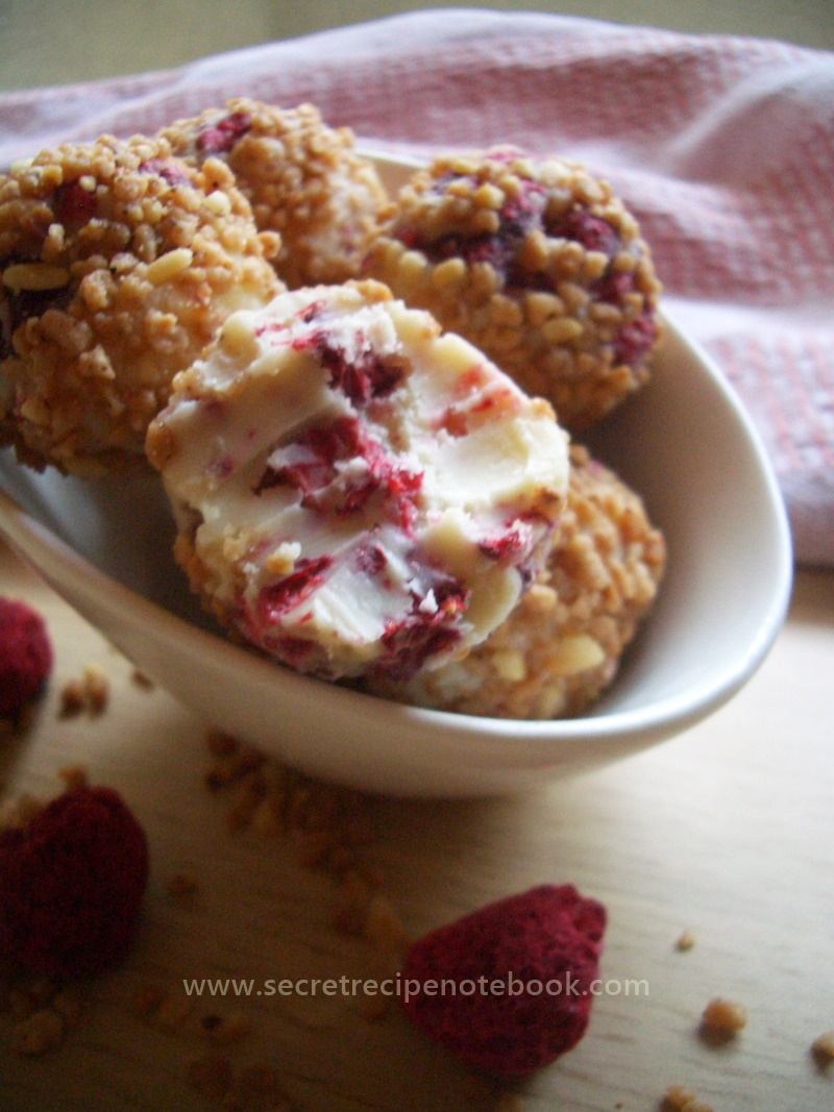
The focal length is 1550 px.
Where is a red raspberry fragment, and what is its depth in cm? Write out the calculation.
Location: (509, 980)
Edge pixels: (423, 1031), (604, 919)
Size in pixels = √((604 − 423)² + (1031 − 919)²) = 213 px
True size ≈ 1.8 cm
Distance = focal length × true size ÷ size in pixels = 1550 × 1.8 ÷ 213 = 13.1 cm
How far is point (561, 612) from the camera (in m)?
0.14
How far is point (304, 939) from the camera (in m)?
0.14
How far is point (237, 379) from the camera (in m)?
0.12
